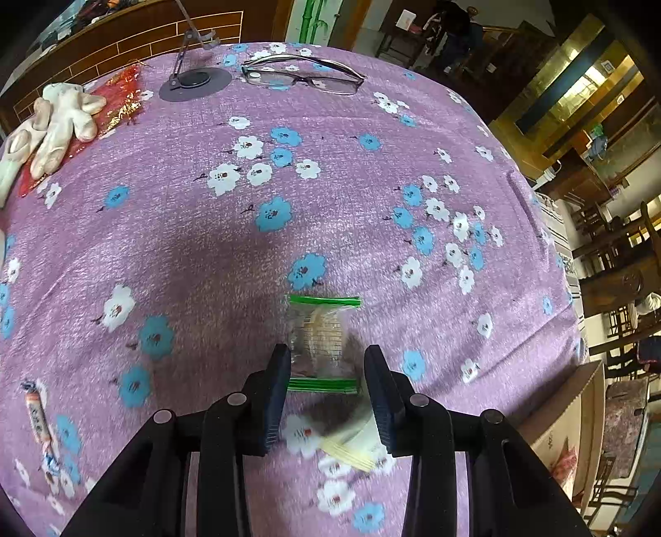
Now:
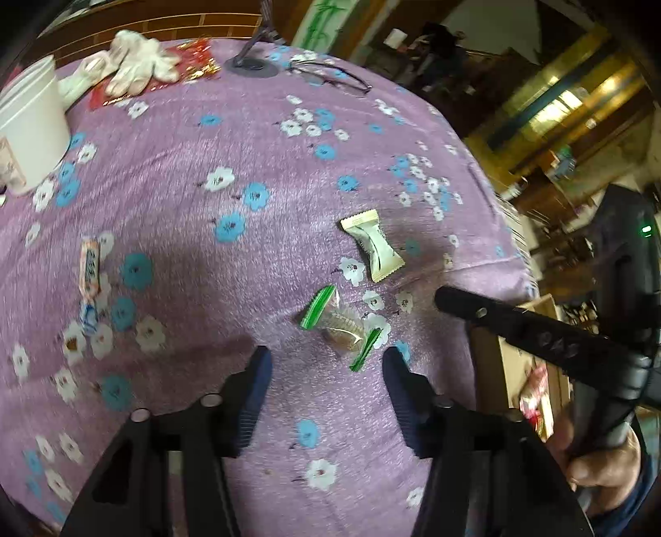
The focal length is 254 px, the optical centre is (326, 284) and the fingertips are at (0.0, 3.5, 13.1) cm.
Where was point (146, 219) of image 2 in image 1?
[58, 377]
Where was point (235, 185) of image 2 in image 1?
[130, 323]
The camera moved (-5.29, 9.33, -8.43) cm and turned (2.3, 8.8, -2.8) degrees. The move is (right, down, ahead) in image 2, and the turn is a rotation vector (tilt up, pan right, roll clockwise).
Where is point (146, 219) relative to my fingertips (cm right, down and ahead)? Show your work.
Same point in image 1: (58, 377)
Lens distortion: too large to triangulate
Depth ≈ 13.6 cm
Right of the camera ≈ -12.2 cm
Down from the camera ≈ -4.4 cm
From the fingertips = (right, down, depth) - fingertips = (-12.2, -4.4, 13.6) - (0.0, 3.5, 13.1) = (-12.2, -7.9, 0.5) cm
Would the fingertips close on that exact spot? no
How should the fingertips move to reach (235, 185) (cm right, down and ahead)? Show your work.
Same point in image 1: (130, 323)
Lens distortion: too large to triangulate
Depth ≈ 17.4 cm
Right of the camera ≈ -7.0 cm
Down from the camera ≈ -7.5 cm
From the fingertips = (right, down, depth) - fingertips = (-7.0, -7.5, 17.4) - (0.0, 3.5, 13.1) = (-7.0, -11.0, 4.3) cm
Would the fingertips close on that exact spot? no
